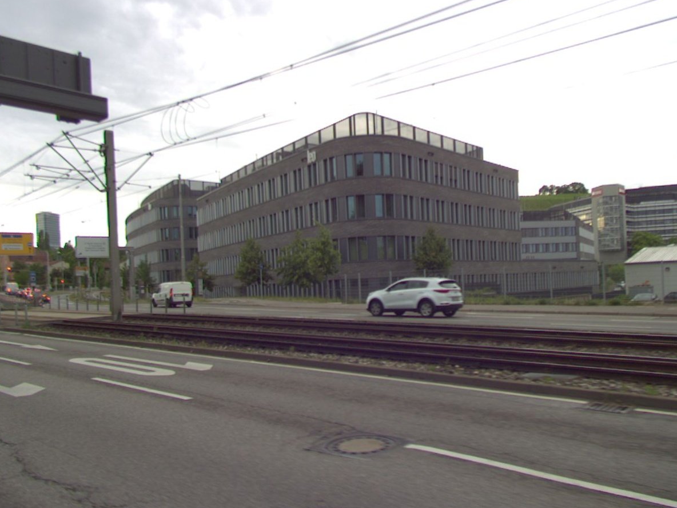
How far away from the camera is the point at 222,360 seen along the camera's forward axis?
1192 cm

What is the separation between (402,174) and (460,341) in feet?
133

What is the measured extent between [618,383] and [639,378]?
0.75 meters

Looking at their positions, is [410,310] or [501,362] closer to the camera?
[501,362]

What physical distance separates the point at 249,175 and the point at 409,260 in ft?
80.1

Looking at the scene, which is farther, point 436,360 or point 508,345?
point 508,345

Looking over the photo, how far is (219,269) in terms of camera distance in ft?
244

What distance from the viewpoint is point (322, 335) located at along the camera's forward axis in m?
14.5

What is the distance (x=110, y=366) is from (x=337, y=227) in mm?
40843

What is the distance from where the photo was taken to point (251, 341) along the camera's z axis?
1403cm

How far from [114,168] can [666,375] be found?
74.5ft

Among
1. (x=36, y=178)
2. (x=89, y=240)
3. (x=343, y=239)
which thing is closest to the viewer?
(x=36, y=178)

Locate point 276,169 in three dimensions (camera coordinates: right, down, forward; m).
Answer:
(-6.43, -8.54, 60.35)

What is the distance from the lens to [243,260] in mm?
67731

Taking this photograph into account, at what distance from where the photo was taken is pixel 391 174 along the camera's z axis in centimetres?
5153

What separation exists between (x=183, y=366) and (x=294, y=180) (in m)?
47.7

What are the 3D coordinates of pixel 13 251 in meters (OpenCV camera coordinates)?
(-36.95, -0.19, 65.99)

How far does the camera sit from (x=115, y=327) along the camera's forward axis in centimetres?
2127

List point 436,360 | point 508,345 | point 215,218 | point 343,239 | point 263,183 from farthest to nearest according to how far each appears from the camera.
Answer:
point 215,218
point 263,183
point 343,239
point 508,345
point 436,360

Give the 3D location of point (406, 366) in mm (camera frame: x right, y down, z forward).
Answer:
(1150, 1837, 9449)

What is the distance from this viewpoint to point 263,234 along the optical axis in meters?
63.3

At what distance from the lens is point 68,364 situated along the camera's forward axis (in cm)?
1164

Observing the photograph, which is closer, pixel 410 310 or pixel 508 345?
pixel 508 345
